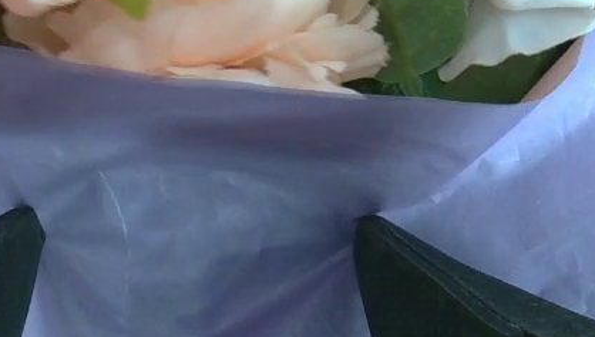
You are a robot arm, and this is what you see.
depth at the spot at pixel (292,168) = 13.4 centimeters
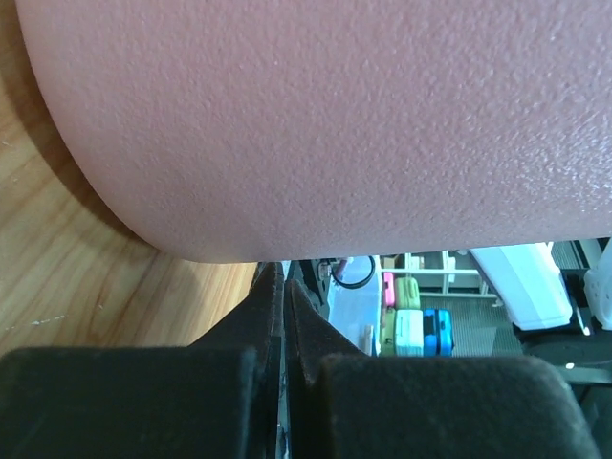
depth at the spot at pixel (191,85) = 7.5 centimeters
